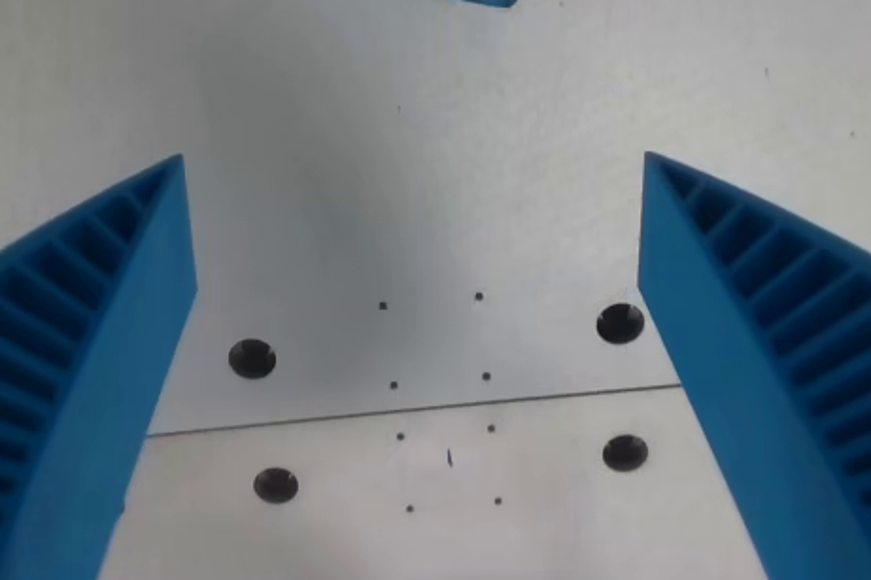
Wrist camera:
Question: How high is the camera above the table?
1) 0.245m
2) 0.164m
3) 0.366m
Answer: 3) 0.366m

